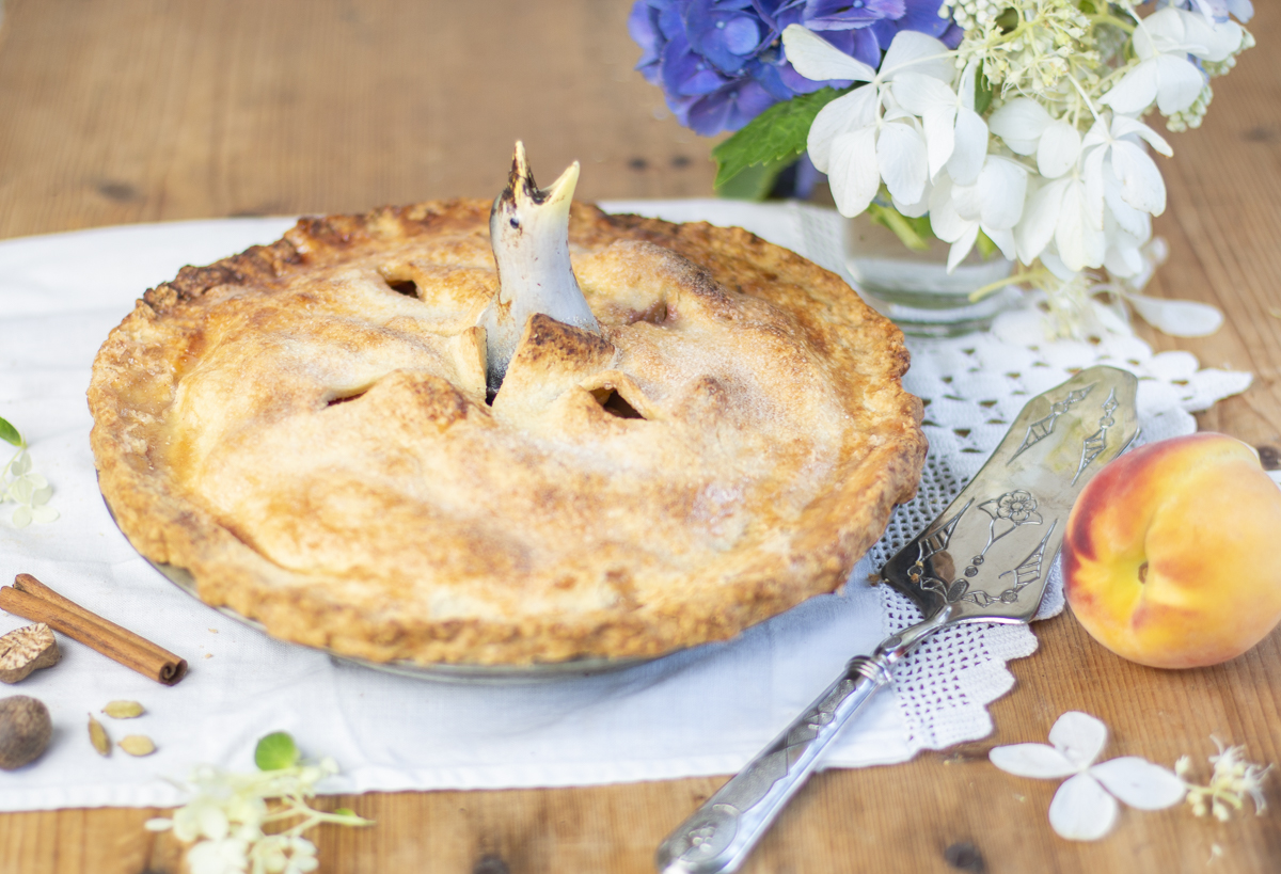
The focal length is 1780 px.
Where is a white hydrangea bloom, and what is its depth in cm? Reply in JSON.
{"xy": [1088, 779], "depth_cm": 51.5}
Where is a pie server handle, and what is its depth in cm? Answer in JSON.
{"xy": [783, 764], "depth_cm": 50.8}
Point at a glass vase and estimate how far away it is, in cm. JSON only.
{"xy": [924, 282], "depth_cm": 71.1}
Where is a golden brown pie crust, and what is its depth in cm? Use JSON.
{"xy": [524, 489], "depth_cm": 52.5}
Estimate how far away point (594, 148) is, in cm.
87.7
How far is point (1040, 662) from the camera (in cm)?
55.7
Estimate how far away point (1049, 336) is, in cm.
70.7
